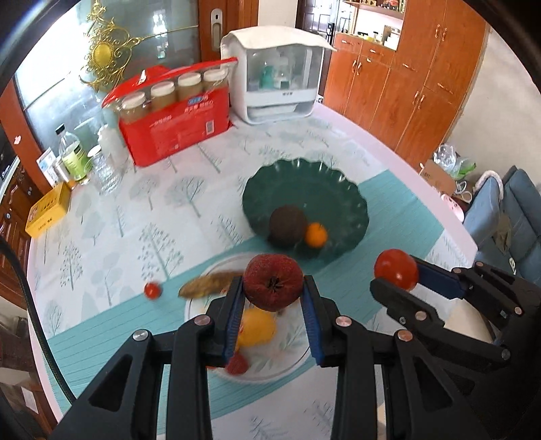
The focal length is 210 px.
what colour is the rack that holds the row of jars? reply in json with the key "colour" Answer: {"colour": "red"}
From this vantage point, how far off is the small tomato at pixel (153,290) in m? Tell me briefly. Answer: Roughly 0.275 m from the viewpoint.
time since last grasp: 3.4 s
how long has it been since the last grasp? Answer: 3.4 s
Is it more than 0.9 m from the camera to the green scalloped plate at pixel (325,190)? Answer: No
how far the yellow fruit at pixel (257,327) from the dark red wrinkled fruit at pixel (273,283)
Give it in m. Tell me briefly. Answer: Approximately 0.164 m.
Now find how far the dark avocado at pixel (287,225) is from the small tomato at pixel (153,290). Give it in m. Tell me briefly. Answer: Around 0.232 m, point to point.
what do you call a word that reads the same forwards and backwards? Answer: a palindrome
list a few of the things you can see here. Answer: jars, a bottle, plates, fruit, a tablecloth, wooden cabinets
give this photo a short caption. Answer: a black gripper holds a round dark red item above a table with a patterned cloth.
